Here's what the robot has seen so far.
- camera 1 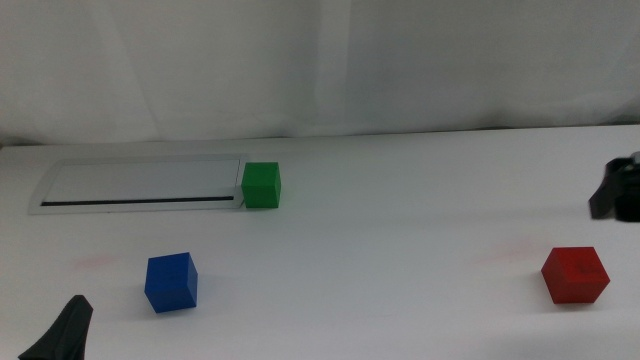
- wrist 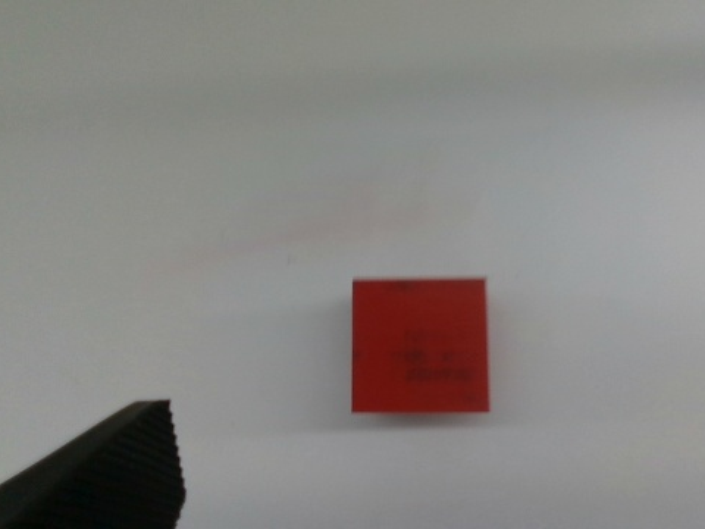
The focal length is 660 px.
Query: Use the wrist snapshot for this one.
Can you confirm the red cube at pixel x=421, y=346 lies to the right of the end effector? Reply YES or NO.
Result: NO.
